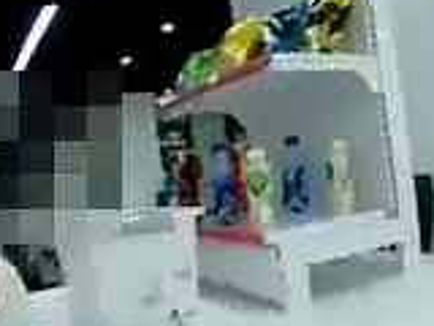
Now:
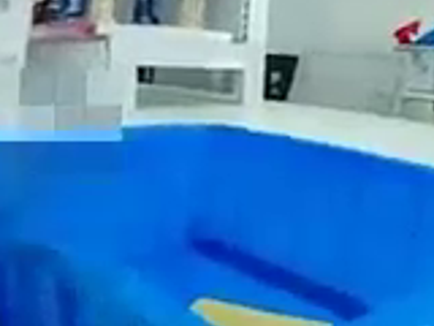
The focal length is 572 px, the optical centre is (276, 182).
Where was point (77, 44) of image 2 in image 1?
[247, 253]
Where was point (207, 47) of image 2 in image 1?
[365, 231]
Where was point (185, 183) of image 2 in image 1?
out of view
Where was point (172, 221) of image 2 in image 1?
out of view
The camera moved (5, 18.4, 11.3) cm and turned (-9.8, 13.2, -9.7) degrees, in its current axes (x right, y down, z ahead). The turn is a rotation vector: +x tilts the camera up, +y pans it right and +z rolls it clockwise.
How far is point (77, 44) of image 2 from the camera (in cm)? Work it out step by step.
In image 1: (247, 253)
Lens distortion: too large to triangulate
Depth by eye ≈ 111.9 cm
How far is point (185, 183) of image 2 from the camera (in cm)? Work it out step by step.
In image 1: out of view, so can't triangulate
Depth by eye ≈ 30.9 cm
